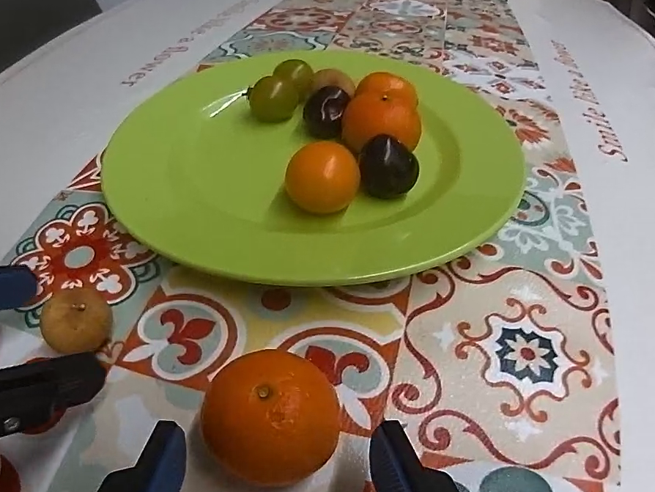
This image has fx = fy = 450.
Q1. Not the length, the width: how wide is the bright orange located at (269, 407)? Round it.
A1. 4cm

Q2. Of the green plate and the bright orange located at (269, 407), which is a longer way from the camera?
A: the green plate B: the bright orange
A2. A

